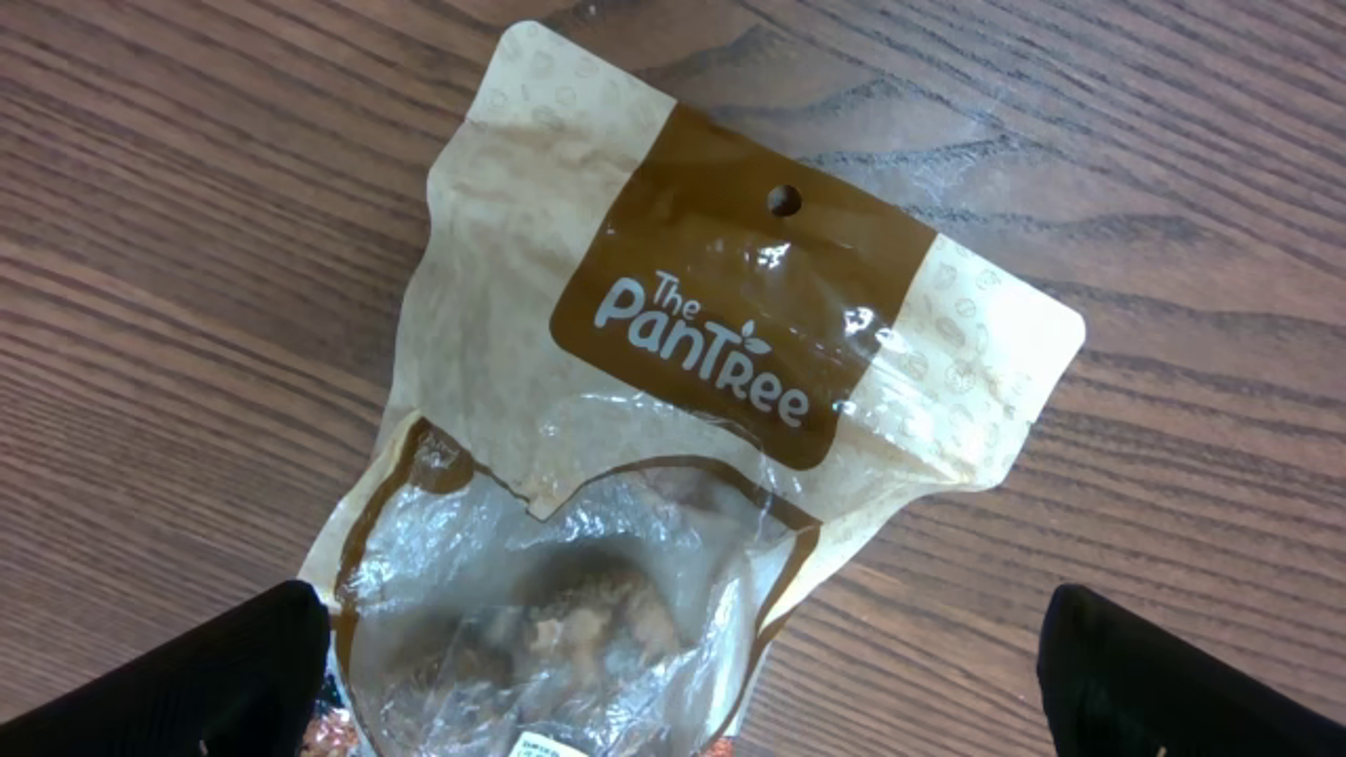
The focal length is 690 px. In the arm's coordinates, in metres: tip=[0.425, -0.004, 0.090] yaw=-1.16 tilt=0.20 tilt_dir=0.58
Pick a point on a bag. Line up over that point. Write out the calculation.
Bag: at (718, 360)
Where the gripper would land: (682, 450)
Offset right in the picture ≈ 0.008 m
Offset up in the picture ≈ 0.021 m
Picture right, in the arm's axes = (cos(yaw), sin(yaw)) = (cos(-1.16), sin(-1.16)) = (0.399, -0.917)
Picture up, in the arm's axes = (-sin(yaw), cos(yaw)) = (0.917, 0.399)
Move = offset right × picture right + offset up × picture up = 0.008 × (0.399, -0.917) + 0.021 × (0.917, 0.399) = (0.022, 0.001) m
Target = tip + move = (0.425, -0.004) + (0.022, 0.001) = (0.447, -0.003) m
Length of the move = √(0.022² + 0.001²) = 0.022 m
Lined up already (within 0.02 m)? 0.022 ≥ 0.02, so no
